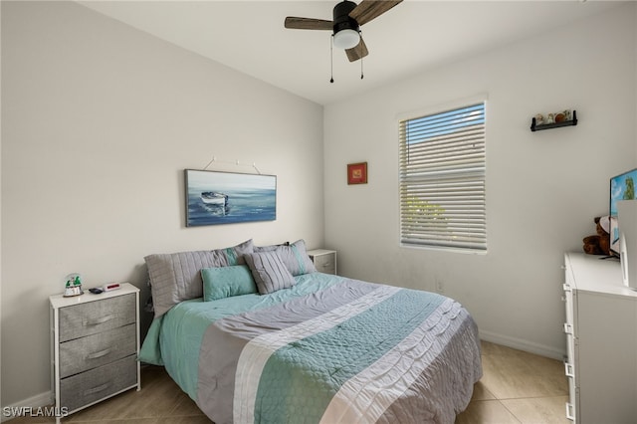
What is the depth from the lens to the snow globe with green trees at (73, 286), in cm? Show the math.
Edges: (73, 273), (72, 296)
Actual span parallel to the image plane ≈ 16.3 cm
Span in the image = sqrt((73 - 72)^2 + (296 - 273)^2) = 23 px
Focal length ≈ 280 px
Depth = focal length * actual span / span in the image = 280 * 16.3 / 23 = 198.4 cm
